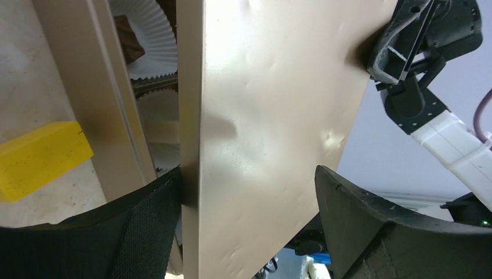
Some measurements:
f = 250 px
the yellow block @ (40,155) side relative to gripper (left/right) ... left
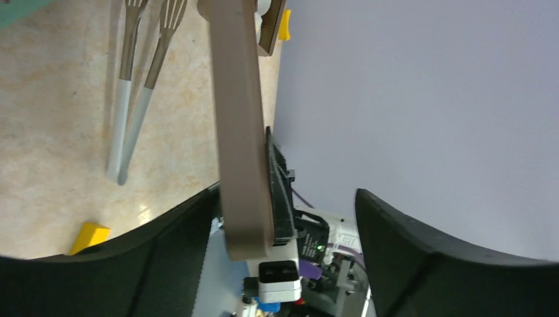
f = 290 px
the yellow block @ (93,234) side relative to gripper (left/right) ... left
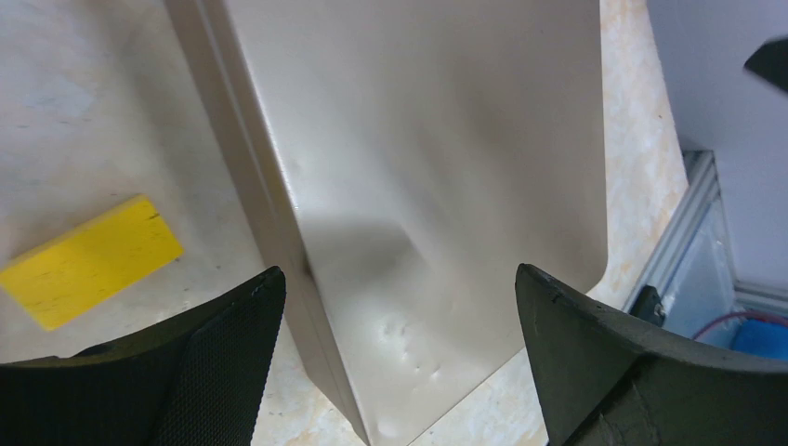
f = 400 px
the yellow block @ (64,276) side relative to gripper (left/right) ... left
